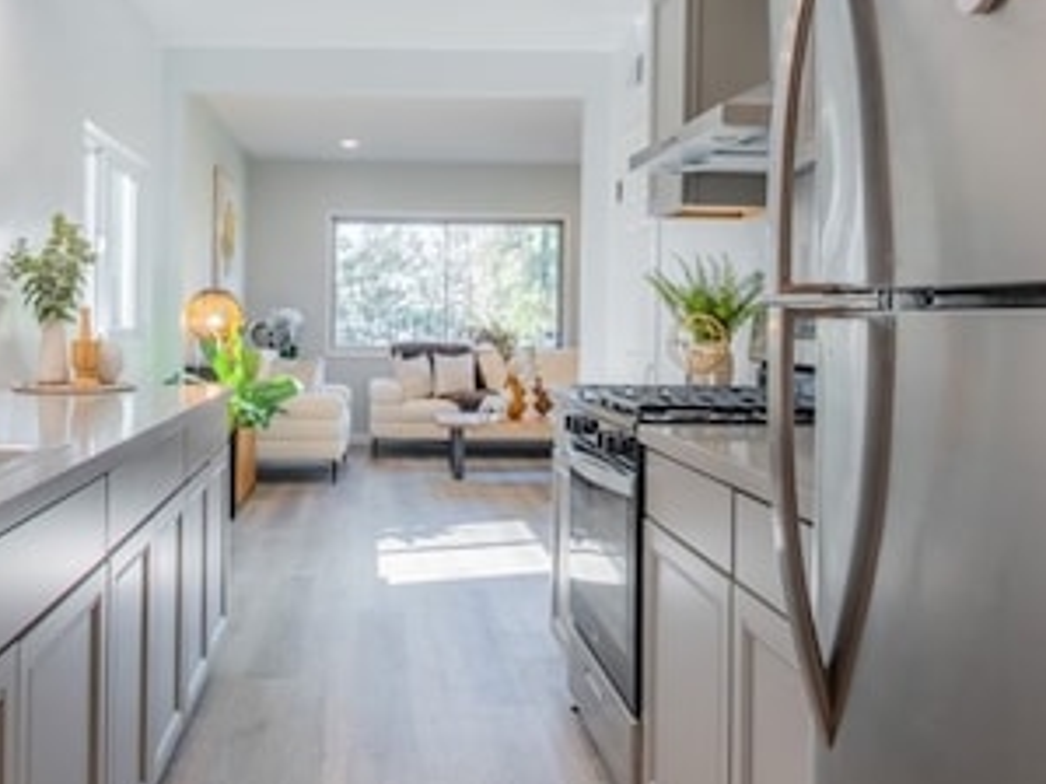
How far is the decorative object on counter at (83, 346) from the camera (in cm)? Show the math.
Edges: (85, 306), (85, 386)
Real size ≈ 24.2 cm
Apparent size = 386 − 306 = 80 px
Focal length ≈ 960 px
Distance from the camera = focal length × real size ÷ apparent size = 960 × 24.2 ÷ 80 = 290.4 cm
